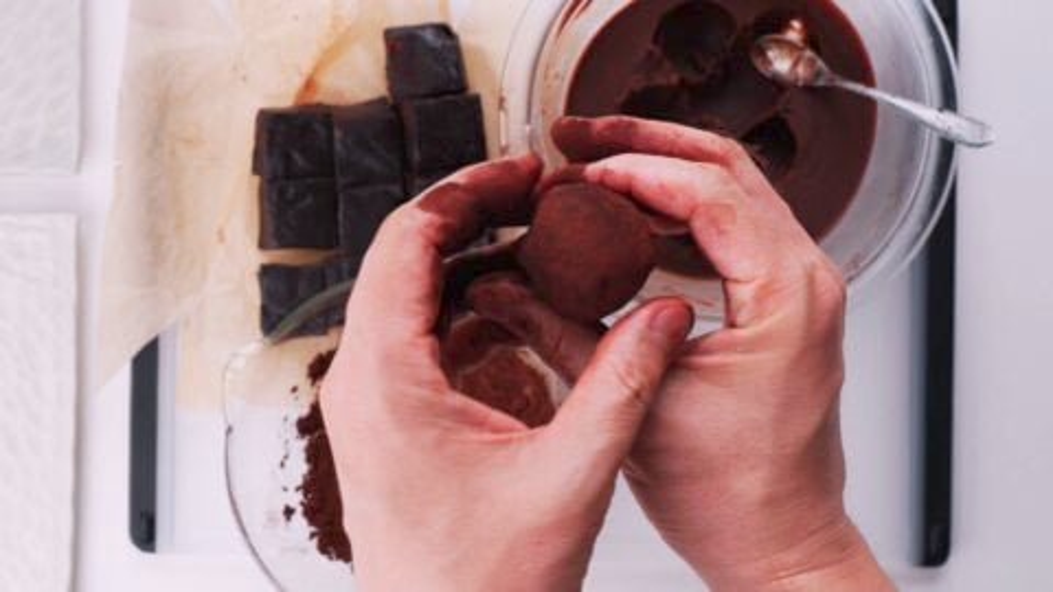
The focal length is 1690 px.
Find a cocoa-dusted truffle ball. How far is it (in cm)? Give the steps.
Position in the image: (586, 251)
Edge pixels: (575, 185), (597, 319)
Size in pixels = √((597 - 575)² + (319 - 185)²) = 136 px
Actual size ≈ 4.7 cm
Depth = focal length × actual size / size in pixels = 1690 × 4.7 / 136 = 58.4 cm
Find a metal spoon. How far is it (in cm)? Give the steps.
Position in the image: (819, 75)
Edge pixels: (753, 47), (992, 141)
Size in pixels = √((992 - 753)² + (141 - 47)²) = 257 px
Actual size ≈ 10.6 cm
Depth = focal length × actual size / size in pixels = 1690 × 10.6 / 257 = 69.7 cm
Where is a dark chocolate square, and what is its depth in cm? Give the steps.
Position in the image: (367, 143)
Edge pixels: (367, 104), (369, 183)
Size in pixels = √((369 - 367)² + (183 - 104)²) = 79 px
Actual size ≈ 3.5 cm
Depth = focal length × actual size / size in pixels = 1690 × 3.5 / 79 = 74.9 cm
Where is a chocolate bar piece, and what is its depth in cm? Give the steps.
Position in the image: (442, 137)
Edge pixels: (406, 172), (479, 99)
Size in pixels = √((479 - 406)² + (172 - 99)²) = 103 px
Actual size ≈ 4.5 cm
Depth = focal length × actual size / size in pixels = 1690 × 4.5 / 103 = 73.8 cm
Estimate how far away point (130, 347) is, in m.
0.769
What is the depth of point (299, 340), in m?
0.747
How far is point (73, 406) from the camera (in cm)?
77.9
